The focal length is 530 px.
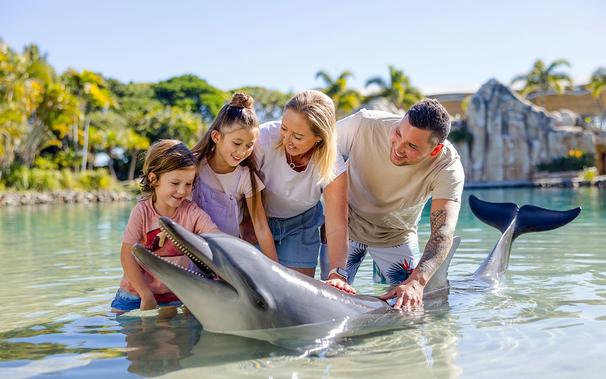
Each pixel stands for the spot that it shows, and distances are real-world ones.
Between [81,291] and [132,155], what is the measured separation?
39351 mm

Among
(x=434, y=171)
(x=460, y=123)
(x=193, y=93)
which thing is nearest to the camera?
(x=434, y=171)

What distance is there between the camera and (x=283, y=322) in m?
3.17

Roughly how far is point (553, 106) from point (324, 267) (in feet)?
154

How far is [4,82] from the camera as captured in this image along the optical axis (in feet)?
89.7

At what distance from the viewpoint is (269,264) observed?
3133 mm

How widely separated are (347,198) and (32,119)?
33941 mm

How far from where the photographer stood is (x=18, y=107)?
28.7 meters

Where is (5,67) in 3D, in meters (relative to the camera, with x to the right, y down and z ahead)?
(-15.12, -6.20, 26.80)

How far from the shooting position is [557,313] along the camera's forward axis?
149 inches

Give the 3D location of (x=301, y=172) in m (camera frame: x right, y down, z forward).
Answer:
(-0.01, -0.13, 4.11)

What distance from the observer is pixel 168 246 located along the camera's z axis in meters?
3.92

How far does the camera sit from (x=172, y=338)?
3.42 meters

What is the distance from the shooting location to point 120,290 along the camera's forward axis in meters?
4.08

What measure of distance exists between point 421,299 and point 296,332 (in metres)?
1.14

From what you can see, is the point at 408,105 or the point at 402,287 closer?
the point at 402,287

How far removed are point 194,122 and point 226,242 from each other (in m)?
42.0

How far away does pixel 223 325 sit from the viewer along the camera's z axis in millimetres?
3160

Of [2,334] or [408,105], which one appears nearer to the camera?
[2,334]

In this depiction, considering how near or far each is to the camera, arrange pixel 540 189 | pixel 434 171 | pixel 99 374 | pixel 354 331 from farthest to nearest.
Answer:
pixel 540 189 > pixel 434 171 > pixel 354 331 > pixel 99 374

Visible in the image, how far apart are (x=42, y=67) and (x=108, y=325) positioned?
3002cm

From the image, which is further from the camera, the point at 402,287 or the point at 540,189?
the point at 540,189

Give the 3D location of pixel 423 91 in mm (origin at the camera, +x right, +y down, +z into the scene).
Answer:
(11328, -9193, 49613)
